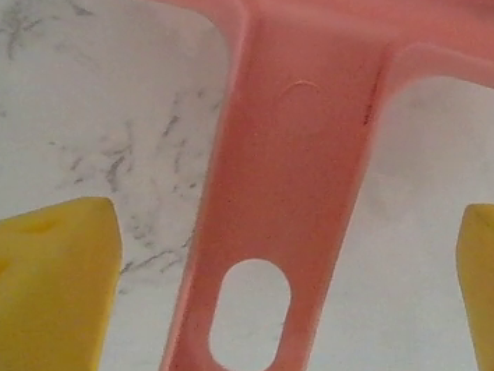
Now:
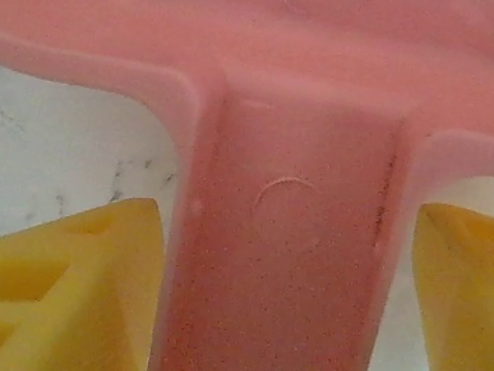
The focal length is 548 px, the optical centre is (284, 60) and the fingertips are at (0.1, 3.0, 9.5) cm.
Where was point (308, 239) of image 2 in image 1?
[315, 126]
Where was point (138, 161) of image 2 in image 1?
[193, 91]
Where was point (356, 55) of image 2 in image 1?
[358, 0]
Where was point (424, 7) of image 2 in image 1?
out of view
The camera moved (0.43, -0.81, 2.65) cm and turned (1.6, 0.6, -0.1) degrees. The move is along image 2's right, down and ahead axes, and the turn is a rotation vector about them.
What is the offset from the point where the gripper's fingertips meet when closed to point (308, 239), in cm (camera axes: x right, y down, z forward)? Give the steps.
Match in image 1: (315, 126)
Lens distortion: small
Without the rotation = (315, 126) rotated by (-1.6, -0.6, 0.1) degrees = (309, 142)
Shift in y = 142 - 239 = -97 px
Pixels from centre = 142 - 60 = 82 px
Depth = (focal length * move down - pixels from centre * move ahead) / shift = (548 * (-0.81) - 82 * 2.65) / (-97) = (-443.88 - 217.3) / (-97) = -661.18 / (-97) = 6.8 cm
Right of the camera = (x - centre x) * depth / focal length = (308 - 284) * 6.8 / 548 = 0.3 cm
Down from the camera = (y - centre y) * depth / focal length = (239 - 60) * 6.8 / 548 = 2.2 cm
Offset = (right, down, depth) - fingertips = (0.3, 2.2, 6.8) - (0.1, 3.0, 9.5) = (0.2, -0.8, -2.7) cm
Would closing now pinch that exact spot? no
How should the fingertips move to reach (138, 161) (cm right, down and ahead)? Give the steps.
Match in image 1: (193, 91)
Lens distortion: small
Without the rotation = (193, 91) rotated by (-1.6, -0.6, 0.1) degrees = (187, 106)
Shift in y = 106 - 161 = -55 px
Pixels from centre = 106 - 60 = 46 px
Depth = (focal length * move down - pixels from centre * move ahead) / shift = (548 * (-0.81) - 46 * 2.65) / (-55) = (-443.88 - 121.9) / (-55) = -565.78 / (-55) = 10.3 cm
Right of the camera = (x - centre x) * depth / focal length = (138 - 284) * 10.3 / 548 = -2.7 cm
Down from the camera = (y - centre y) * depth / focal length = (161 - 60) * 10.3 / 548 = 1.9 cm
Offset = (right, down, depth) - fingertips = (-2.7, 1.9, 10.3) - (0.1, 3.0, 9.5) = (-2.8, -1.1, 0.8) cm
Would closing now pinch that exact spot? maybe
